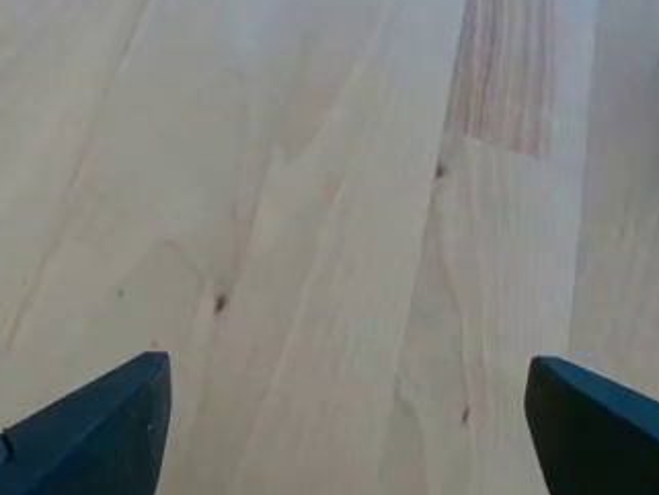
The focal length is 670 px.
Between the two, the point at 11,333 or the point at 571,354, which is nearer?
the point at 11,333

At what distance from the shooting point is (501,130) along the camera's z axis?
0.688 ft

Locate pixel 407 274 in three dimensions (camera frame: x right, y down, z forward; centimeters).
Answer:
(2.1, 0.7, 18.5)

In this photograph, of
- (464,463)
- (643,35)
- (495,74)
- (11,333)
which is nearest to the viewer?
(11,333)

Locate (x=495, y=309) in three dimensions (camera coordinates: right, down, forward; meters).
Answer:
(0.046, 0.017, 0.189)

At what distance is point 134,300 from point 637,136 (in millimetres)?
169

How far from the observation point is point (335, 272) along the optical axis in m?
0.179

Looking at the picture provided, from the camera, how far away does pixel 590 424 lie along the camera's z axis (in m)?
0.088

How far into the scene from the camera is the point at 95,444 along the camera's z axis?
7.3 centimetres

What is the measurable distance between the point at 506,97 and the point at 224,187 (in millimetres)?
96

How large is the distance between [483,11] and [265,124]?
0.088 metres

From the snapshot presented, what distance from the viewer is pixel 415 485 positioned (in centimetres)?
16.6

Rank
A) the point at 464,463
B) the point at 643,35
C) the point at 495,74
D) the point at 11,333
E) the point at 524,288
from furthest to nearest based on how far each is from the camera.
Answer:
the point at 643,35
the point at 495,74
the point at 524,288
the point at 464,463
the point at 11,333

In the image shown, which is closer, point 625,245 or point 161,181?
point 161,181

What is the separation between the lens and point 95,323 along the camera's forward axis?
0.157 metres

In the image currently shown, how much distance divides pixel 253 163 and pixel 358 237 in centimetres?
3.5

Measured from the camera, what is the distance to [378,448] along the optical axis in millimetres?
166

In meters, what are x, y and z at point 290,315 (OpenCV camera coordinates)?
(-0.010, 0.018, 0.172)

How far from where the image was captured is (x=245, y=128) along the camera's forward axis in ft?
0.610

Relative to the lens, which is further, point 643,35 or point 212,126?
point 643,35

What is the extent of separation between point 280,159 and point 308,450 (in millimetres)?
79

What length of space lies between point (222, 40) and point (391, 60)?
5.2cm

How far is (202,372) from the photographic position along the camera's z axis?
16.0cm
